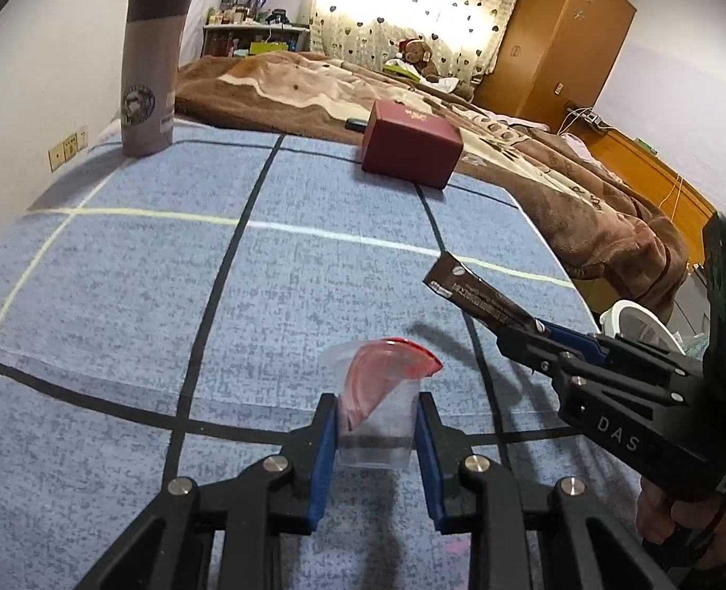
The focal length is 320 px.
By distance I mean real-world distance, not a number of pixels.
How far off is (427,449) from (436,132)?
0.33m

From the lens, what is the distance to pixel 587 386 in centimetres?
10.4

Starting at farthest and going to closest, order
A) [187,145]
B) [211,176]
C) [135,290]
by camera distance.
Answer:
[187,145], [211,176], [135,290]

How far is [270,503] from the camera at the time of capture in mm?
62

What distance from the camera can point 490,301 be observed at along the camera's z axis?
0.592ft

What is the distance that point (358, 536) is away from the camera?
10.5cm

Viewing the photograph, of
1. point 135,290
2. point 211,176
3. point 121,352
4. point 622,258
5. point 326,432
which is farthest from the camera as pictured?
point 622,258

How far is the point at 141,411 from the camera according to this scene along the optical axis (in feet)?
0.38

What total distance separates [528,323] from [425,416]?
11.0 centimetres

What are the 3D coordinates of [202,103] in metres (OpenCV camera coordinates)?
(-0.290, -0.352, 0.458)

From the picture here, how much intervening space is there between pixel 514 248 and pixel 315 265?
21.1 cm

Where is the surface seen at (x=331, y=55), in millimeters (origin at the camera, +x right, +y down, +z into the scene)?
(-256, -1853, 1984)

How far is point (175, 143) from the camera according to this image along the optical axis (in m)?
0.31

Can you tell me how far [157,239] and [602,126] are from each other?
2.30 m

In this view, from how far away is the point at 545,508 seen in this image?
0.06 metres

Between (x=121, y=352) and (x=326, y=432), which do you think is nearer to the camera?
(x=326, y=432)

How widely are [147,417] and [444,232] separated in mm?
270

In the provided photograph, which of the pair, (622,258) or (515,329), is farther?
(622,258)

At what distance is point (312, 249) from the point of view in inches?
8.79

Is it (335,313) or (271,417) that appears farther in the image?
(335,313)

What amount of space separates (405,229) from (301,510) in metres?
0.24

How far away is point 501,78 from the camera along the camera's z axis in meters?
1.88

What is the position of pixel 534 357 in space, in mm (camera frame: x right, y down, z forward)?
(89, 31, 150)
